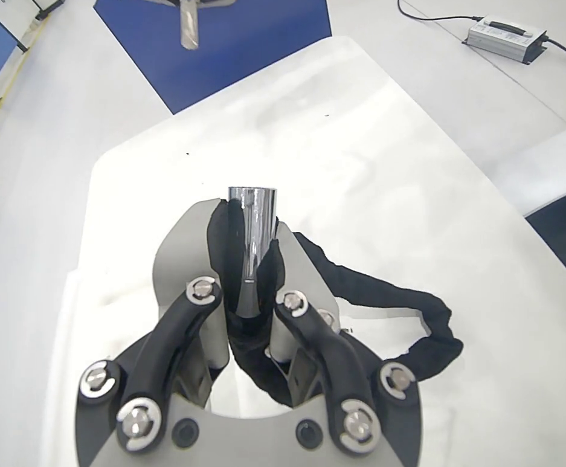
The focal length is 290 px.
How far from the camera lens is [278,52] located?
0.62 metres

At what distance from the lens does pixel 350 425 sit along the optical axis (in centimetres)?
6.0

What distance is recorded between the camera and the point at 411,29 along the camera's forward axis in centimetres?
143.2

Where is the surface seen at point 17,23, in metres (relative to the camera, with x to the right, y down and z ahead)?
(-4.052, -3.236, 3.705)

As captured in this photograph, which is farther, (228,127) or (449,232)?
(228,127)

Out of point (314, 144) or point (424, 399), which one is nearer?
point (424, 399)

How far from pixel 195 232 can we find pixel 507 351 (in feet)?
0.97

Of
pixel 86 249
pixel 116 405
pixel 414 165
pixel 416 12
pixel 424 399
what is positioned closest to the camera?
pixel 116 405

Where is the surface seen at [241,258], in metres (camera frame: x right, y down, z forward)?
(-0.015, 0.009, 0.106)

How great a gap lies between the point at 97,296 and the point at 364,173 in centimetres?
40.5

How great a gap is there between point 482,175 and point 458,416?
25.1cm

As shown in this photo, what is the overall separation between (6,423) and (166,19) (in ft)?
5.29

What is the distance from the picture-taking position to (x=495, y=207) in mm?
322

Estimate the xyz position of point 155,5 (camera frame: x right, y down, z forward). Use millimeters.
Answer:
(-233, -422, 491)

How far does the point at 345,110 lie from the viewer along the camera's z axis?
454mm

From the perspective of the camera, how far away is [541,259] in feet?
0.94

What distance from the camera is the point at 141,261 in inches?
15.26

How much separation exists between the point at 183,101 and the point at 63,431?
648 millimetres

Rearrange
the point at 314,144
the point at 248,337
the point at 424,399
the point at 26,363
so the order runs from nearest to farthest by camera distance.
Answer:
1. the point at 248,337
2. the point at 424,399
3. the point at 314,144
4. the point at 26,363

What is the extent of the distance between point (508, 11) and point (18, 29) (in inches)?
236.21

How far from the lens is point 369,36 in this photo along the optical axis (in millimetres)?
1501

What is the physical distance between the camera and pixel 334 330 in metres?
0.09

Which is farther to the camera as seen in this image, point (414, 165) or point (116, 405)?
point (414, 165)
